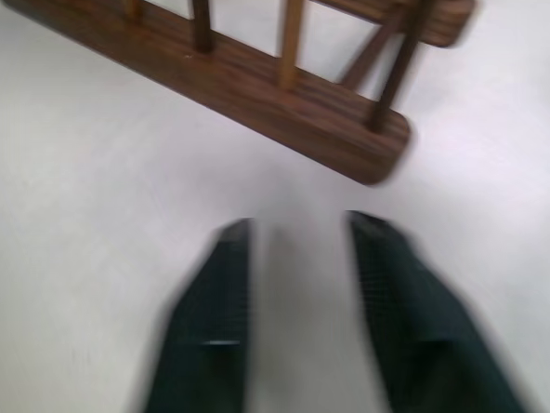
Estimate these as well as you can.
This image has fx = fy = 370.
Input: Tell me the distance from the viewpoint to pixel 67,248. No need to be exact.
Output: 12 cm
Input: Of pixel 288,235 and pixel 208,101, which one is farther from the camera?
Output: Pixel 208,101
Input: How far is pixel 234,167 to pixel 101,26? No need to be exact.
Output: 8 cm
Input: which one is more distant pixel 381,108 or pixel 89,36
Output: Pixel 89,36
